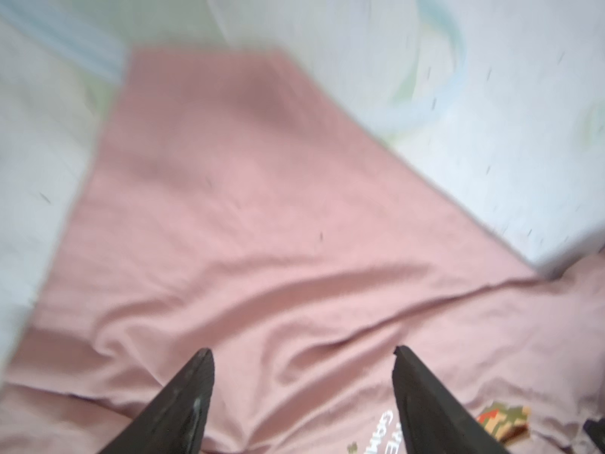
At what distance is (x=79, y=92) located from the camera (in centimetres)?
12.6

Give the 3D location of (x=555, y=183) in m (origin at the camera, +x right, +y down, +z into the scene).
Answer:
(0.228, -0.037, 0.225)

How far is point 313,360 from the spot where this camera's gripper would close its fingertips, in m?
0.12

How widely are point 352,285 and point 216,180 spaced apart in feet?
0.39

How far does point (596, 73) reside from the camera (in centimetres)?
21.0

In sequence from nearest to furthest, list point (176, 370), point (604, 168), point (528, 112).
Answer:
point (176, 370) → point (528, 112) → point (604, 168)

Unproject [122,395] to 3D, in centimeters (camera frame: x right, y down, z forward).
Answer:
(-11.5, 10.1, 16.8)

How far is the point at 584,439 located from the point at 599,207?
0.998ft

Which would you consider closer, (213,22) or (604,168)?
(213,22)

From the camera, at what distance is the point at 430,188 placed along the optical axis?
19.2cm

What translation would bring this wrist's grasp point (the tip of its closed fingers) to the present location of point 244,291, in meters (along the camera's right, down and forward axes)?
(-0.039, -0.008, 0.076)

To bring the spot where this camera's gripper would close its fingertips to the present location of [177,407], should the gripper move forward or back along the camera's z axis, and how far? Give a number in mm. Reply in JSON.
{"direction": "back", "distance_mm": 25}

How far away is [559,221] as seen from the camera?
0.779ft

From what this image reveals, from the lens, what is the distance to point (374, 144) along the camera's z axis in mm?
173

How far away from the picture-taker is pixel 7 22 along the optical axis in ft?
0.37

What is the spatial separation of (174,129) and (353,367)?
0.675 feet

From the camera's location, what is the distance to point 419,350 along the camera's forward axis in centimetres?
22.6

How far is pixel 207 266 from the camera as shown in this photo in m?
0.16

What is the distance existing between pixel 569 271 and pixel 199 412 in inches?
13.30

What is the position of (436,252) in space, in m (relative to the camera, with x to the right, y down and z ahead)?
(0.110, 0.019, 0.208)

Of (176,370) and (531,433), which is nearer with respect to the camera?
(176,370)

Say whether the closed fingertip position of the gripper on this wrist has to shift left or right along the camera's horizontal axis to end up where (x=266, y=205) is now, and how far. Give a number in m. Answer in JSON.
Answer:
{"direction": "left", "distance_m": 0.023}

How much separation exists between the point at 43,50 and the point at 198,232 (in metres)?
0.11

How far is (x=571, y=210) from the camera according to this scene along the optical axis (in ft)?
0.78

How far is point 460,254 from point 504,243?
0.05 m

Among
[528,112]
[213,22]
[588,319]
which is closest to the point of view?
[213,22]

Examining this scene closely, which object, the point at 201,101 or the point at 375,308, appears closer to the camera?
the point at 201,101
